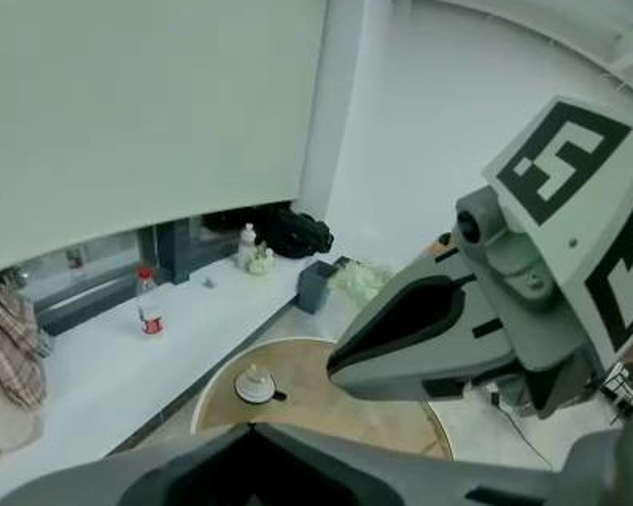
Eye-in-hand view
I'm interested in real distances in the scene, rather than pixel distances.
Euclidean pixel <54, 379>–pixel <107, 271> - 20.8 in
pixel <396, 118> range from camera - 90.6 in
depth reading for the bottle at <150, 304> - 20.5 in
